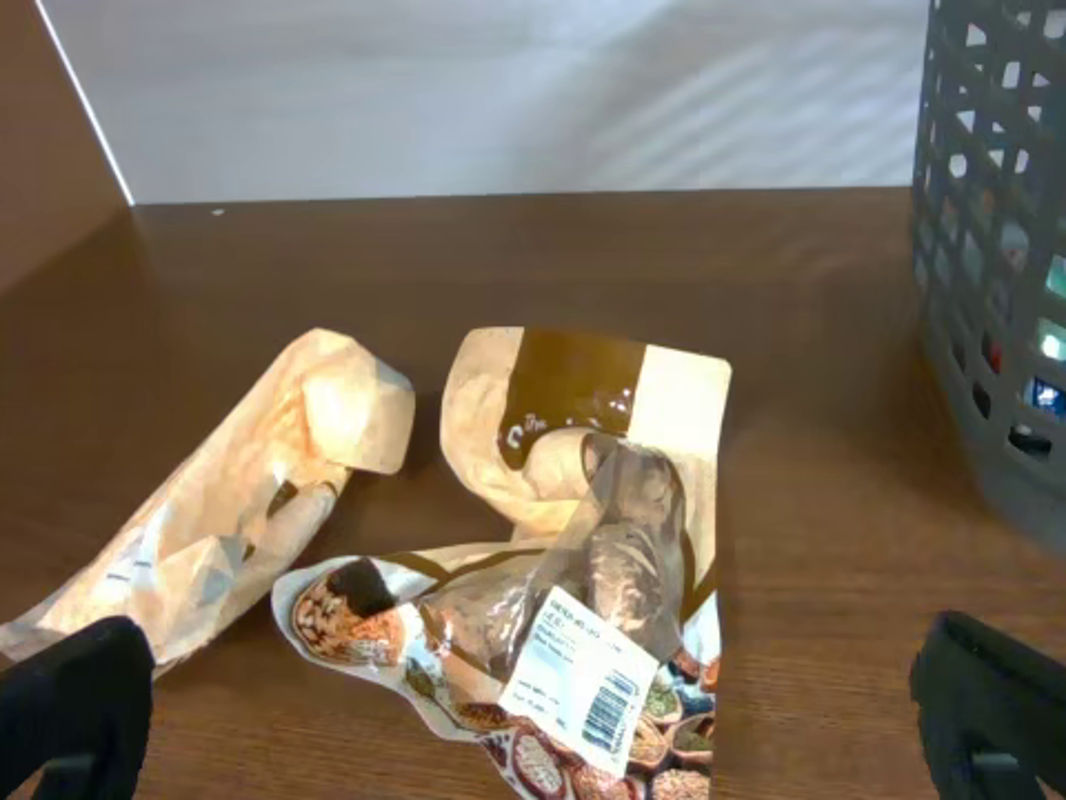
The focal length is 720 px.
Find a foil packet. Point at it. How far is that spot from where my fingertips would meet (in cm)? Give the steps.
Where the fingertips would meet: at (552, 657), depth ≈ 9.5 cm
Foil packet: at (327, 441), depth ≈ 33.3 cm
Ahead = object depth - fingertip depth = 33.3 - 9.5 = 23.8 cm
Right of the fingertips ≈ -10.6 cm
Down from the fingertips ≈ -1.6 cm
Total distance = √(ahead² + right² + down²) = √(23.8² + (-10.6)² + (-1.6)²) = 26.1 cm
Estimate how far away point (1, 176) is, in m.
0.563
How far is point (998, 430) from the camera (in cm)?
28.7
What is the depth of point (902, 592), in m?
0.276
